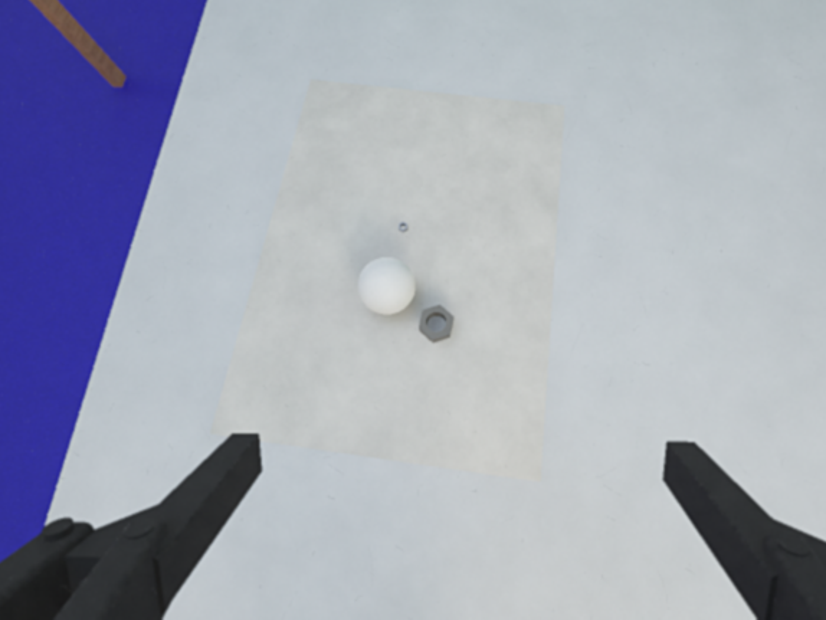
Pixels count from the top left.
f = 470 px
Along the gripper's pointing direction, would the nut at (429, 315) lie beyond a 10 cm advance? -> yes
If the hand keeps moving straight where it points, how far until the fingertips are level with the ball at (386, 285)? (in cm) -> 31.8
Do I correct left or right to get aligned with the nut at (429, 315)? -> left
